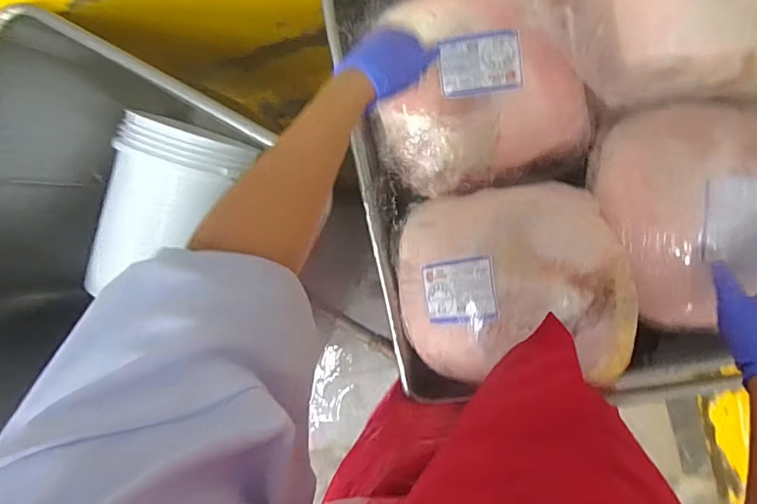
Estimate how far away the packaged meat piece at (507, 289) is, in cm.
60.4
